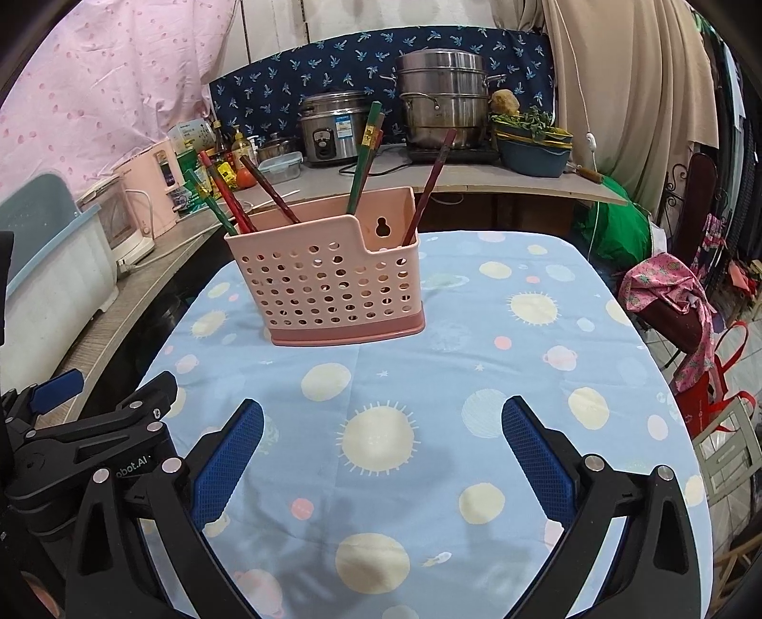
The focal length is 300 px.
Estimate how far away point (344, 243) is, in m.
0.249
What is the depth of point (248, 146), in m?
0.903
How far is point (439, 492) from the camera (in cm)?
19.5
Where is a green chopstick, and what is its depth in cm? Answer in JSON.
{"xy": [366, 144], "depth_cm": 20.5}
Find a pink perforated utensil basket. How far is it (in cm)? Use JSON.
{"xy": [332, 278], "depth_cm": 27.4}
